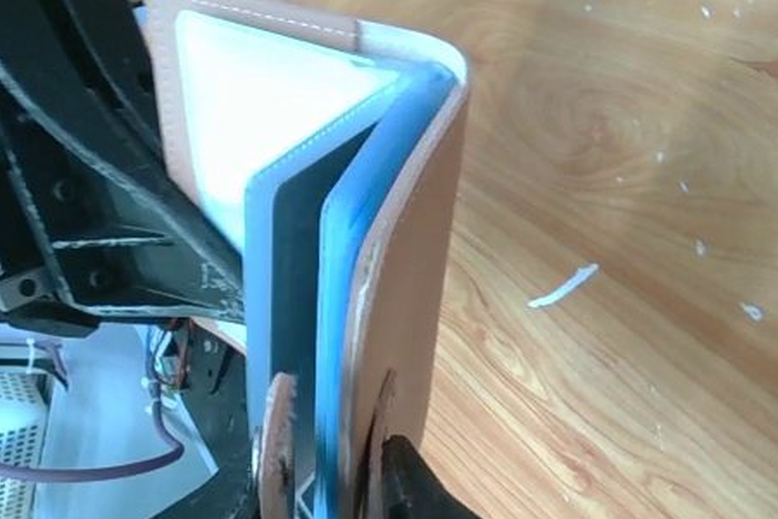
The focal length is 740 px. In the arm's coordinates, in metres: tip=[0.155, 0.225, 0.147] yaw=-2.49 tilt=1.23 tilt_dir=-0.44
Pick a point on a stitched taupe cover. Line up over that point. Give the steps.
Stitched taupe cover: pixel (404, 254)
Where the gripper would land: (696, 436)
Error right in the image ~ 0.028 m, ignoring height (the point only appears left of the landing spot because of the viewpoint)
Error up in the image ~ 0.033 m
Image right, in the arm's axes = (cos(yaw), sin(yaw)) = (cos(-2.49), sin(-2.49)) = (-0.795, -0.606)
Image up, in the arm's axes = (-sin(yaw), cos(yaw)) = (0.606, -0.795)
Move = error right * image right + error up * image up = 0.028 * (-0.795, -0.606) + 0.033 * (0.606, -0.795) = (-0.002, -0.043) m
Goal = tip + move = (0.155, 0.225) + (-0.002, -0.043) = (0.153, 0.182) m
Length of the move = sqrt((-0.002)**2 + (-0.043)**2) = 0.043 m
Lined up already (within 0.02 m)? 0.043 >= 0.02, so no
